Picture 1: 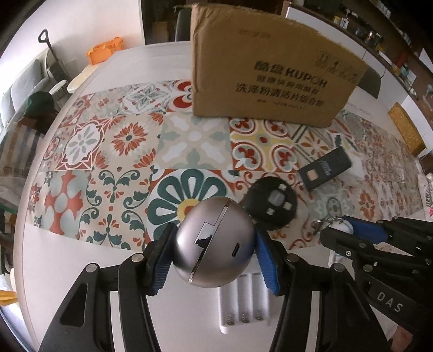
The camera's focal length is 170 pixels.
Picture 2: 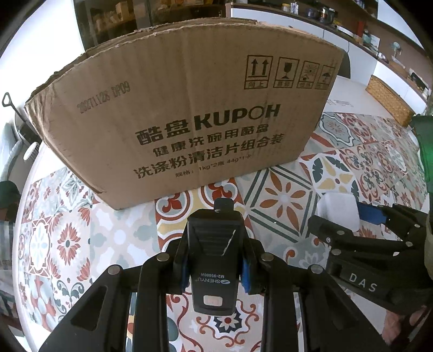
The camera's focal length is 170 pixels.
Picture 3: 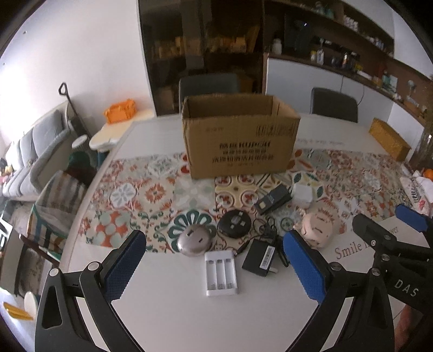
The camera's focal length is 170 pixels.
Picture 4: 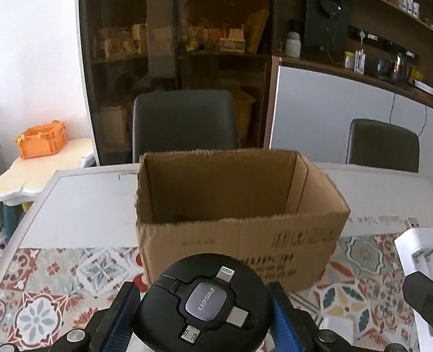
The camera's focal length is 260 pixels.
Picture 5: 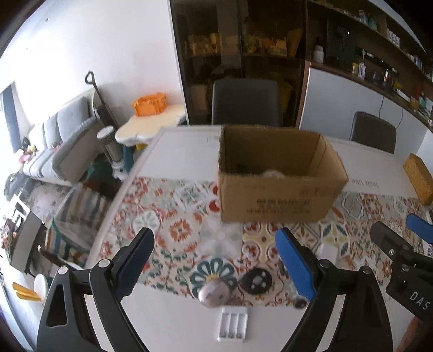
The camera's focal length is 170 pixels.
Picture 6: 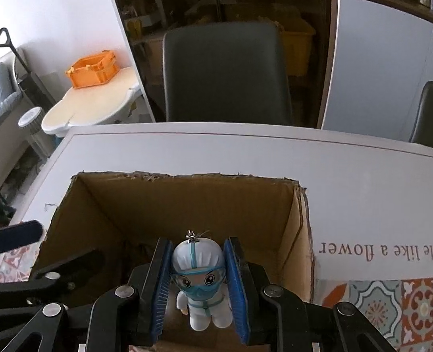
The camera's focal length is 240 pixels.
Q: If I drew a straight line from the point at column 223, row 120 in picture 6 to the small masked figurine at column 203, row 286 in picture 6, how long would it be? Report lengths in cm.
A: 72.2 cm
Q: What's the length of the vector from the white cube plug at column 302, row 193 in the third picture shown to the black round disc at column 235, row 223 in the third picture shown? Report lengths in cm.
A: 15.5 cm
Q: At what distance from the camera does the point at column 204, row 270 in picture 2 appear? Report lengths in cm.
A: 8.3 cm
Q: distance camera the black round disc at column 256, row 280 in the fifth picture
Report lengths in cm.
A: 24.7 cm
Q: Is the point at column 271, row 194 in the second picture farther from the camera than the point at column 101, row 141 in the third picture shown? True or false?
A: false
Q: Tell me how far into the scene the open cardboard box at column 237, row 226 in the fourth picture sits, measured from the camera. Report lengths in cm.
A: 23.4 cm
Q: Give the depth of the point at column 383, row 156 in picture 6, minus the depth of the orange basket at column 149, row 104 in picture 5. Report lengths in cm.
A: -87.1 cm
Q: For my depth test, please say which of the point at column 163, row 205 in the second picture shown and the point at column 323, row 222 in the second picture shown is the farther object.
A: the point at column 163, row 205 in the second picture shown
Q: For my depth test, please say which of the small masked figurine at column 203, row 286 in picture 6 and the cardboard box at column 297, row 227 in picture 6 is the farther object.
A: the cardboard box
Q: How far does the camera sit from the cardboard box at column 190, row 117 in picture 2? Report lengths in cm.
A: 9.7 cm
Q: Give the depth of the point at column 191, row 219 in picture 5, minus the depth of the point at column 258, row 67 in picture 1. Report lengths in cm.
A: 22.8 cm
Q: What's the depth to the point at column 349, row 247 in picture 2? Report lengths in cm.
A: 8.1 cm
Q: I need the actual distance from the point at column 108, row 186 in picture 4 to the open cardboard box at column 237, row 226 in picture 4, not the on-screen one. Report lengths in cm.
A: 41.0 cm
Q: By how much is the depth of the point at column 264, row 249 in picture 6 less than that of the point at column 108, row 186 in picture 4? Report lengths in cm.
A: 24.6 cm
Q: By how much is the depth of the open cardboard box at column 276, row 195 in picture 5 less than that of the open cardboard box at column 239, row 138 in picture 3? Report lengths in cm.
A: 4.4 cm
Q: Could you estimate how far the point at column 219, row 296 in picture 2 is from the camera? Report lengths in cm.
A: 8.4 cm
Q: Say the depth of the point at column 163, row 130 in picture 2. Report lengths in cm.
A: 9.9 cm
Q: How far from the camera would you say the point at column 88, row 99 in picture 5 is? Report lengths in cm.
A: 134.6 cm
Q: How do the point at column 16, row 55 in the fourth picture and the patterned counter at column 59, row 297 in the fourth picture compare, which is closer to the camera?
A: the patterned counter at column 59, row 297 in the fourth picture
